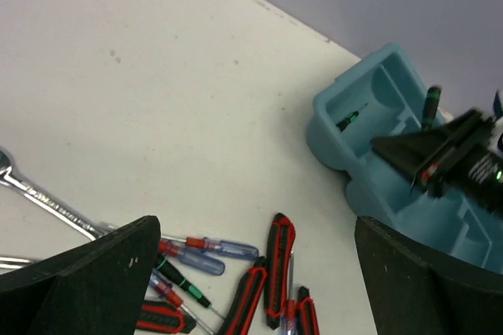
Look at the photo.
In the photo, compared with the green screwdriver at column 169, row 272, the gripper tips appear higher.
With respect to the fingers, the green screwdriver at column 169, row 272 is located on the left.
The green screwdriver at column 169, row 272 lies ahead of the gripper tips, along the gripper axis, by 8.1 cm.
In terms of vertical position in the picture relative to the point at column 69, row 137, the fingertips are further down.
